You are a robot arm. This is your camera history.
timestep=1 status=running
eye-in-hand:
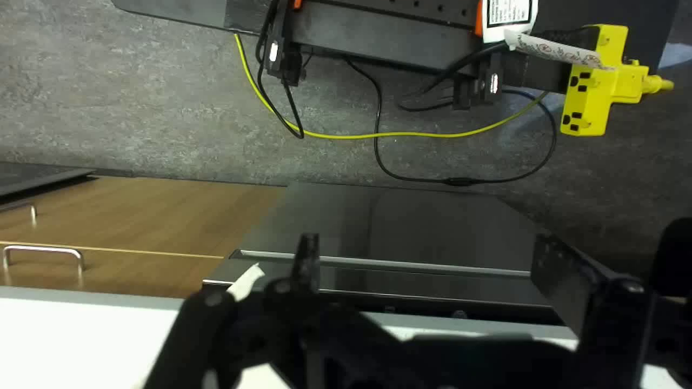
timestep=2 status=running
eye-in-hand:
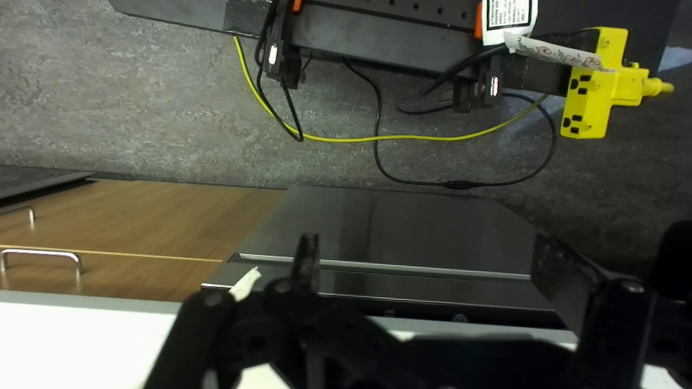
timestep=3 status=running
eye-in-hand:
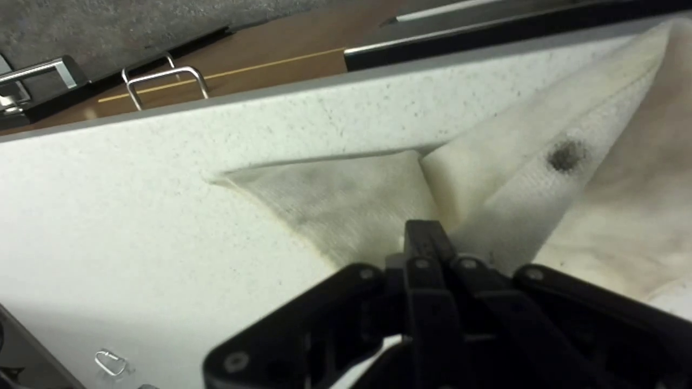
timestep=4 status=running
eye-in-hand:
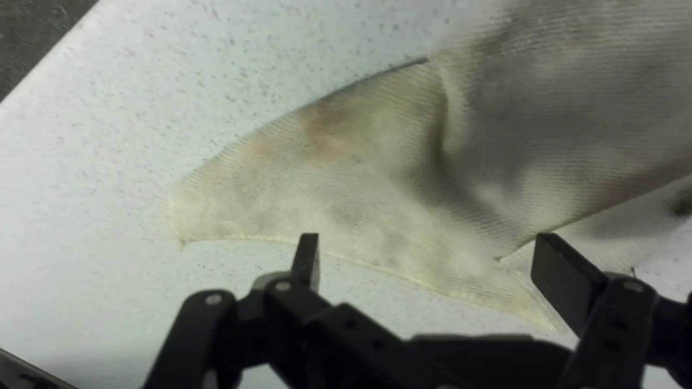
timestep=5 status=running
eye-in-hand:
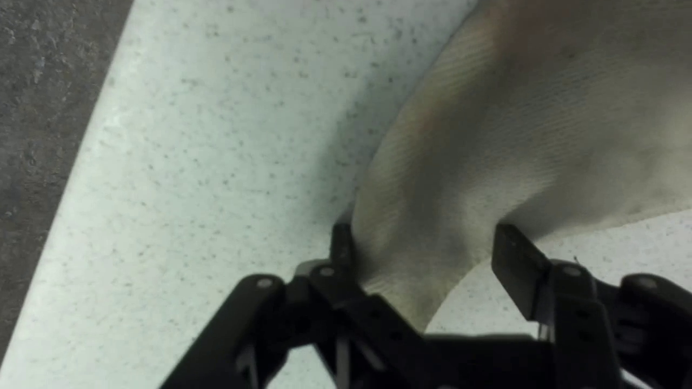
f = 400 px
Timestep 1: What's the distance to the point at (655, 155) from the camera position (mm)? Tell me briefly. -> About 1197 millimetres.
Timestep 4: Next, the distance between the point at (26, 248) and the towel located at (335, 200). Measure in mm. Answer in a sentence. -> They're about 309 millimetres apart.
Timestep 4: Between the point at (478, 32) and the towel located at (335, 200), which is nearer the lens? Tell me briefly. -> the point at (478, 32)
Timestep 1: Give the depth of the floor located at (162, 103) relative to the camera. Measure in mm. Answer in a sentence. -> The depth is 1222 millimetres.
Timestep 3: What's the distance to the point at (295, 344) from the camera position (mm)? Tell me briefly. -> Somewhere near 92 millimetres.
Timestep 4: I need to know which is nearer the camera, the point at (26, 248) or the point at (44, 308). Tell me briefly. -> The point at (26, 248), I think.
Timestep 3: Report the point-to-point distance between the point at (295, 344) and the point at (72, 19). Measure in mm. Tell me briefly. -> Best guess: 1688 millimetres.
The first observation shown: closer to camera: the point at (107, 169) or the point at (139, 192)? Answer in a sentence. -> The point at (139, 192) is nearer.
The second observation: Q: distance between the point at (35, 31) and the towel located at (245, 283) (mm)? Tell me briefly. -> roughly 1270 millimetres
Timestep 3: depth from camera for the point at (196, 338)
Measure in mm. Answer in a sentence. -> I'd estimate 503 millimetres.
